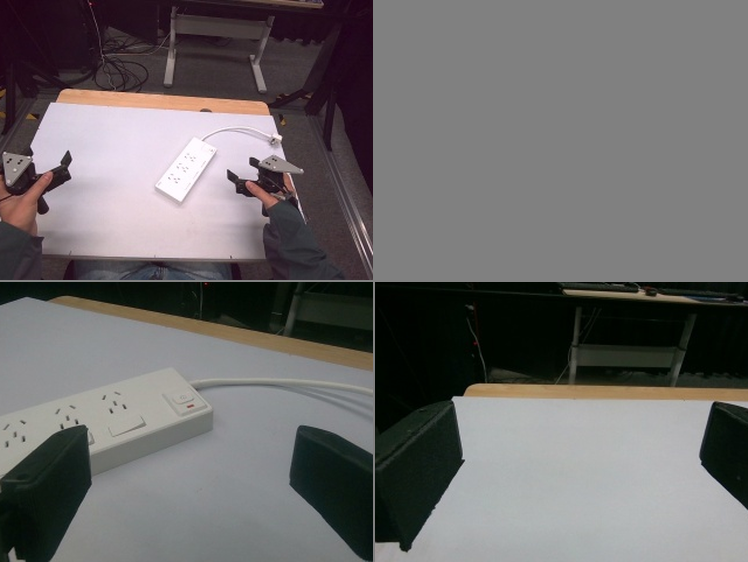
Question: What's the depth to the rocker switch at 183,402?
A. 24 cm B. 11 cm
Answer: A

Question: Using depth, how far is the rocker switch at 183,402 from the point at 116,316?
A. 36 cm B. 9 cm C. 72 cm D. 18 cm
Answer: A

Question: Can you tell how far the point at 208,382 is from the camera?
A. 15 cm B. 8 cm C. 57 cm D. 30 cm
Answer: D

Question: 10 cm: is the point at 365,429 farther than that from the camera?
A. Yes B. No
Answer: A

